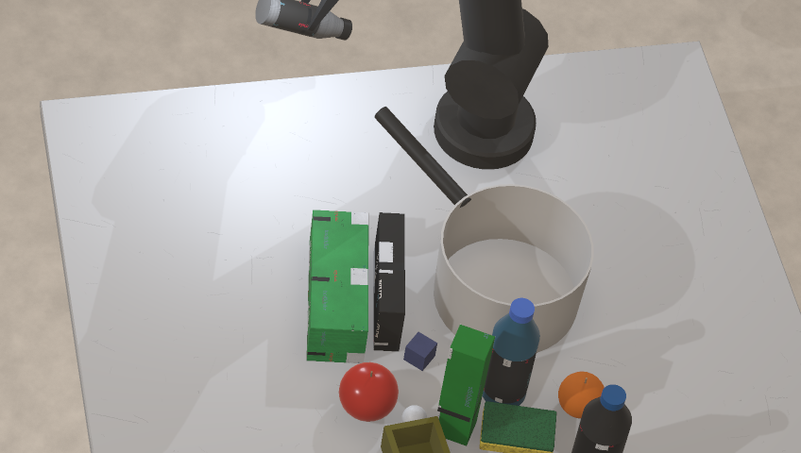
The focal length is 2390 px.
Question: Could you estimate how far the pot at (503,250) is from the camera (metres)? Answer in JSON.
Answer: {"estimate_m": 3.23}

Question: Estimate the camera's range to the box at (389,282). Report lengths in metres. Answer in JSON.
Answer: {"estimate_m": 3.07}

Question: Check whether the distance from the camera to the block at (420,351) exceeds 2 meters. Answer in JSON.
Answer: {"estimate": true}

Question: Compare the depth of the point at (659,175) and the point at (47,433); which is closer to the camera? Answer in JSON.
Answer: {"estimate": "point at (659,175)"}

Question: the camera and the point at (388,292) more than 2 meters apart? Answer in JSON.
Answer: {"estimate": true}

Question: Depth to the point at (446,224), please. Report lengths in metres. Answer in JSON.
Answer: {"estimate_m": 3.11}

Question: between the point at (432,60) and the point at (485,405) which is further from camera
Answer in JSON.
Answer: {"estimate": "point at (432,60)"}

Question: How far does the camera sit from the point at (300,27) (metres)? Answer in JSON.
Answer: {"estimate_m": 3.31}

